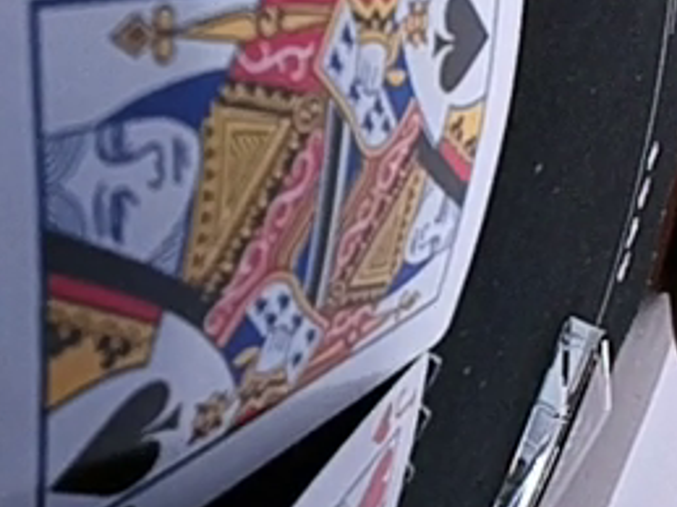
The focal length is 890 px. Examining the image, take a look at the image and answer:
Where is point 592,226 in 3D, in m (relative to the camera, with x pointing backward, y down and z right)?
(-0.187, -0.006, 0.055)

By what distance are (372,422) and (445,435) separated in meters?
0.043

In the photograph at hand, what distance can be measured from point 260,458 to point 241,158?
0.038 meters

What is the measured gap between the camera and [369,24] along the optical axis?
0.264ft

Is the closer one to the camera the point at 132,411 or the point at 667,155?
the point at 132,411

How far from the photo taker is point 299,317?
0.087 metres

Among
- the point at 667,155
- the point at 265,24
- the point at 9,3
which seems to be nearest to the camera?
the point at 9,3

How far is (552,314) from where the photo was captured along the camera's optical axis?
18.5cm

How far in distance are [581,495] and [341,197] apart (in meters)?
0.333

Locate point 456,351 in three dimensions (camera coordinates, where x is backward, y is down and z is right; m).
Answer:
(-0.138, 0.015, 0.018)

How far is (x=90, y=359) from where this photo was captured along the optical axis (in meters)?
0.062

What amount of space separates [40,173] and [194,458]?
0.125ft

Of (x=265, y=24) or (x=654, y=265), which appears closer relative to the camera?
(x=265, y=24)

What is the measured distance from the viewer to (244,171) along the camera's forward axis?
71 millimetres

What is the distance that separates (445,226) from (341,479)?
3.4 cm

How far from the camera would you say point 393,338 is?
0.112 m

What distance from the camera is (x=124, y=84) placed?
0.057 m

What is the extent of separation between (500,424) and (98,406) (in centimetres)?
13.0

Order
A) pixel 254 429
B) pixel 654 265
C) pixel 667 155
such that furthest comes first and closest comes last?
1. pixel 654 265
2. pixel 667 155
3. pixel 254 429

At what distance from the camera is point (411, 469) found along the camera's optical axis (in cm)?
14.1

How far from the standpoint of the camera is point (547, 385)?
20.2 centimetres

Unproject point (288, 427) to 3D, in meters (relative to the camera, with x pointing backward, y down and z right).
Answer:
(-0.097, 0.019, -0.005)

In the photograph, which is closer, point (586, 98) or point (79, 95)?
point (79, 95)
